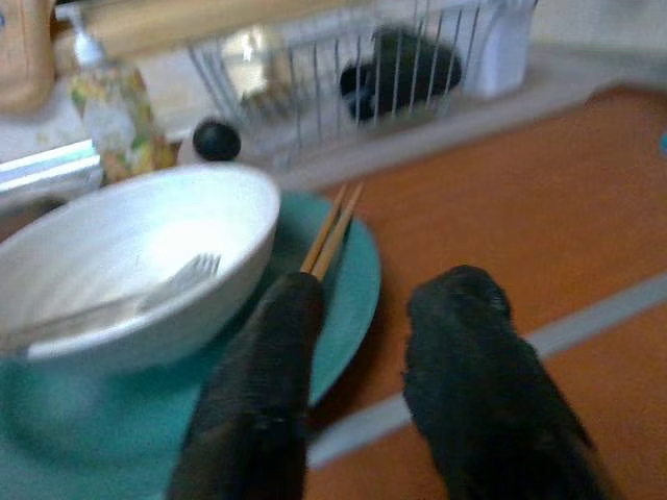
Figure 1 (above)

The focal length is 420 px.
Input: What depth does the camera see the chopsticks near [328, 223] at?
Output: Around 252 mm.
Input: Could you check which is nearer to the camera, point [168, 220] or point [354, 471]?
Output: The nearer one is point [354, 471].
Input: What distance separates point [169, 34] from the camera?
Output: I'd estimate 576 mm.
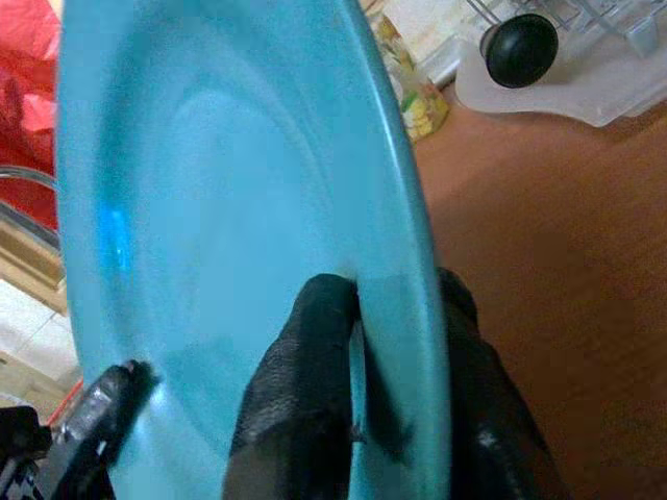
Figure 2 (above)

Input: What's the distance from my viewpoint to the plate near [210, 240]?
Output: The camera is 159 mm from the plate near [210, 240].
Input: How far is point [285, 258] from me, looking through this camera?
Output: Close to 122 mm.
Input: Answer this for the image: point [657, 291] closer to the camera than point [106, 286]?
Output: Yes
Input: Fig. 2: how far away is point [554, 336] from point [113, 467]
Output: They're about 220 mm apart.
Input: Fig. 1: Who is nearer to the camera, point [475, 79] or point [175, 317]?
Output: Point [175, 317].
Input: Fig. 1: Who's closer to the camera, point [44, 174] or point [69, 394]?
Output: The closer one is point [69, 394].
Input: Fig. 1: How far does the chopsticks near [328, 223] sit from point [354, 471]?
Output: 136 mm
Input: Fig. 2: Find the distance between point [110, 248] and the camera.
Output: I'd estimate 216 mm.
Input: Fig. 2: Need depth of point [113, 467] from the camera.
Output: Close to 210 mm.
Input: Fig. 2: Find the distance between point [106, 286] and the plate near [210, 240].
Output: I'd say 100 mm.
